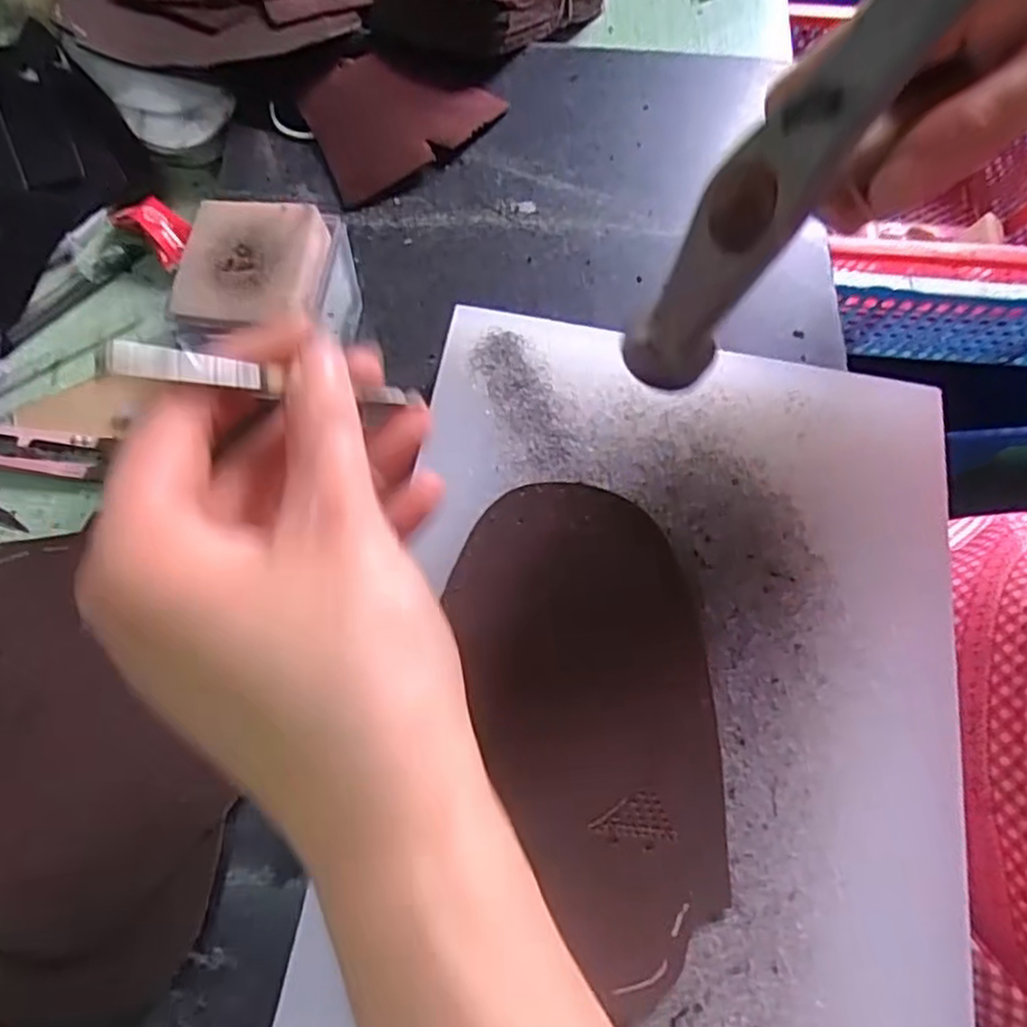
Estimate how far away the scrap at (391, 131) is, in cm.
35.8
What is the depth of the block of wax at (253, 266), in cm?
28.9
